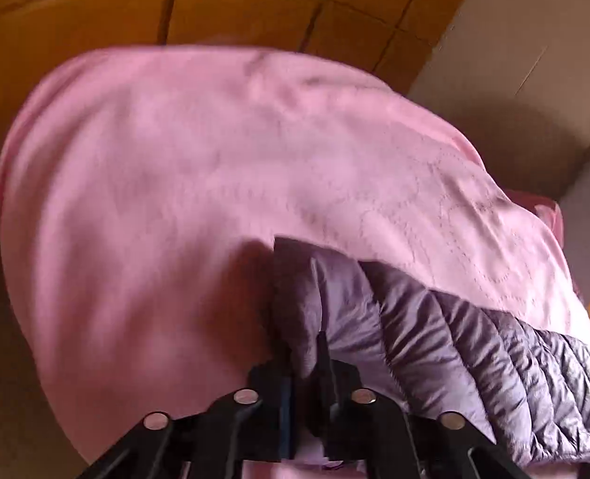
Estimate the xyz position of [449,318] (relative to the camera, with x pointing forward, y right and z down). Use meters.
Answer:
(0.162, 0.099, 0.049)

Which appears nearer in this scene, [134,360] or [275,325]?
[134,360]

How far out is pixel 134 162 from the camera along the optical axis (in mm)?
172

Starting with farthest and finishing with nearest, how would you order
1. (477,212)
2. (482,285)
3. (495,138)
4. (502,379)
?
(495,138), (477,212), (482,285), (502,379)

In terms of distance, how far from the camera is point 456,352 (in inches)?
5.72

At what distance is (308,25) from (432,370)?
2.402 feet

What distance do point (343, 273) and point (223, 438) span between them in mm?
105

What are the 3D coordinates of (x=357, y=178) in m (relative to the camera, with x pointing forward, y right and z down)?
(0.227, 0.050, -0.050)

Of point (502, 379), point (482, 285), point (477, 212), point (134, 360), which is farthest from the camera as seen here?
point (477, 212)

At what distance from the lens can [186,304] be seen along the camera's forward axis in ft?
0.430

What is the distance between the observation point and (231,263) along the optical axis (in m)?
0.153

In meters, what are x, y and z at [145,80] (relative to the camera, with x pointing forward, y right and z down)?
(0.213, -0.137, -0.150)

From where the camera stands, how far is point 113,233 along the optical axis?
14.0 centimetres

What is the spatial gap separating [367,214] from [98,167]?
0.632 ft

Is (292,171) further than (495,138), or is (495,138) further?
(495,138)

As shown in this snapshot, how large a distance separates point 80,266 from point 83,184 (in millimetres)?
61

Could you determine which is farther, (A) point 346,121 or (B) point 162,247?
(A) point 346,121

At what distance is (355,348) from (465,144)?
1.268 ft

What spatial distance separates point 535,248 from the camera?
29.4 cm

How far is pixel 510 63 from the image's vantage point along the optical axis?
0.758m

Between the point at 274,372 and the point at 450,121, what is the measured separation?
1.308 m

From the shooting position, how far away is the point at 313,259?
14.2 centimetres

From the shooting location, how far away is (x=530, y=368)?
15.6 cm
